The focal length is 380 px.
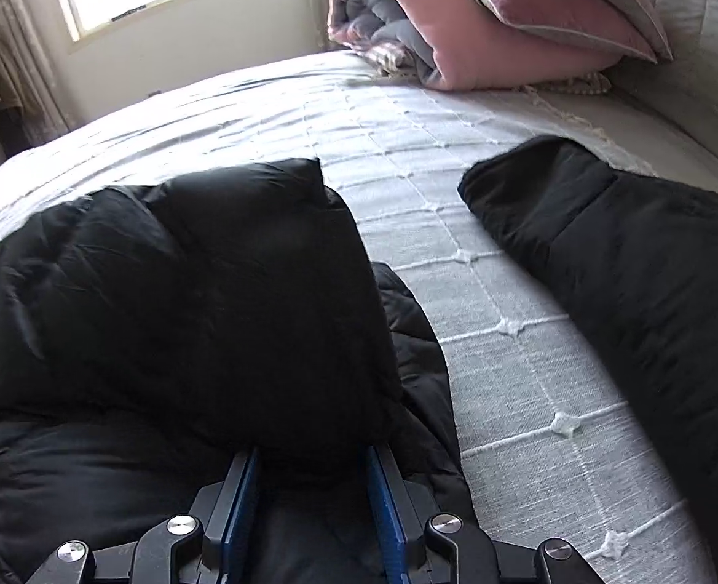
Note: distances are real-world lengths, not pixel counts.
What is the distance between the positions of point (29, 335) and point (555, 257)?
11.53 inches

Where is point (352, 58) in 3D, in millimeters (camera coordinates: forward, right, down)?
(1050, -1, -741)

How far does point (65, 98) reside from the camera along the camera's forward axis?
5.630ft

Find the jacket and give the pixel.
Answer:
[190, 306]

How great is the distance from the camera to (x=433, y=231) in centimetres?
30.6

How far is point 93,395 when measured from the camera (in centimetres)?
10.3

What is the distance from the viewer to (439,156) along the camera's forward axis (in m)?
0.426

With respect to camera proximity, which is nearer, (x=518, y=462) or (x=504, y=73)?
(x=518, y=462)

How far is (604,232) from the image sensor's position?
0.688 feet

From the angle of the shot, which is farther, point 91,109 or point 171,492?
point 91,109

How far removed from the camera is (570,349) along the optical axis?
21.1 centimetres

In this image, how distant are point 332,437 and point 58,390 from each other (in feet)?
0.323

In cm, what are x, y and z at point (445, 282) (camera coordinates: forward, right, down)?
(26.0, 5.9, -0.8)

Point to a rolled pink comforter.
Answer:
(468, 23)

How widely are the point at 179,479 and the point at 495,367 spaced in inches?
6.76

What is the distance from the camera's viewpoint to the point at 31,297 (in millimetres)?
111

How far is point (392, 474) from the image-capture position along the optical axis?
95mm

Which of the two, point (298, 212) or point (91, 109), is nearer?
point (298, 212)

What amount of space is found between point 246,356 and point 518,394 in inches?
5.91
